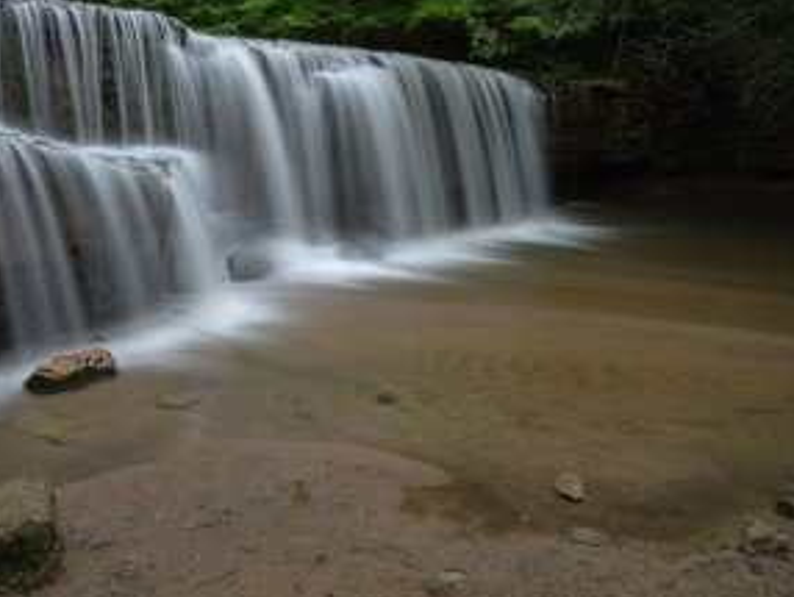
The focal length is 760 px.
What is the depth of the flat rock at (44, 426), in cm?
420.7
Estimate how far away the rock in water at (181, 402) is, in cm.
455.1
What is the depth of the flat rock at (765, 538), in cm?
289.6
